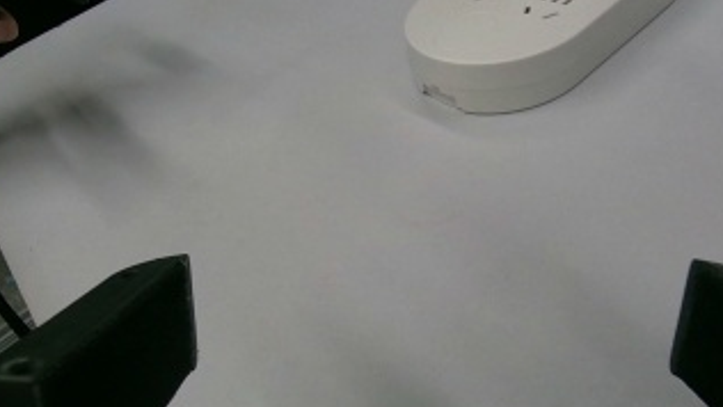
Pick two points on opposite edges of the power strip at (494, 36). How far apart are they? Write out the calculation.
Physical size ≈ 11.5 cm
Opposite edges: (406, 36), (632, 36)
Size in pixels = 632 − 406 = 226 px
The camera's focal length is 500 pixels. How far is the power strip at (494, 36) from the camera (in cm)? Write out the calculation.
Depth = focal length × physical size / size in pixels = 500 × 11.5 / 226 = 25.4 cm
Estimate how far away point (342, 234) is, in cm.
22.6
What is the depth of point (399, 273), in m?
0.205
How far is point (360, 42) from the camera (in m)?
0.327
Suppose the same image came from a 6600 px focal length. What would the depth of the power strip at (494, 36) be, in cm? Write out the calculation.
Depth = focal length × physical size / size in pixels = 6600 × 11.5 / 226 = 335.8 cm
